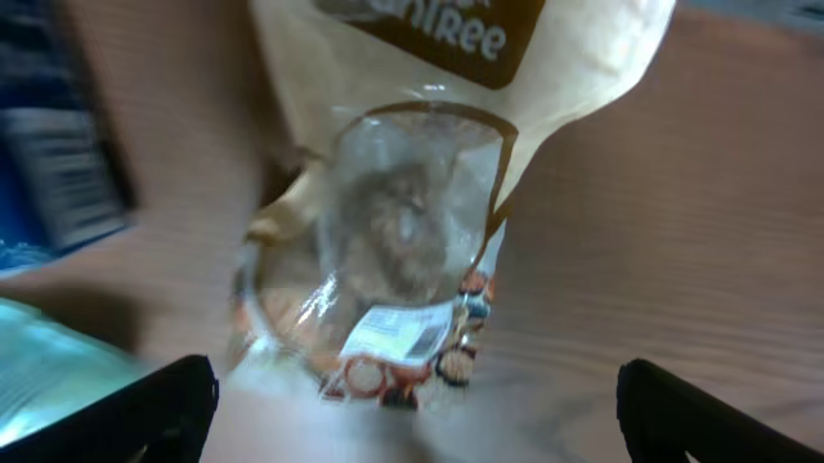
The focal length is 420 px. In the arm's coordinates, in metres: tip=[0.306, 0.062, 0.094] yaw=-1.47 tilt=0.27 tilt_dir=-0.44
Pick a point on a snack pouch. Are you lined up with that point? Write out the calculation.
Snack pouch: at (410, 232)
Where the gripper would land: (387, 278)
Offset right in the picture ≈ 0.011 m
Offset up in the picture ≈ 0.016 m
Picture right, in the arm's axes = (cos(yaw), sin(yaw)) = (cos(-1.47), sin(-1.47)) = (0.101, -0.995)
Picture up, in the arm's axes = (-sin(yaw), cos(yaw)) = (0.995, 0.101)
Move = offset right × picture right + offset up × picture up = 0.011 × (0.101, -0.995) + 0.016 × (0.995, 0.101) = (0.017, -0.009) m
New position = tip + move = (0.306, 0.062) + (0.017, -0.009) = (0.323, 0.053) m
Length of the move = √(0.017² + (-0.009)²) = 0.019 m
Lined up (within 0.02 m)? 0.019 < 0.02, so yes
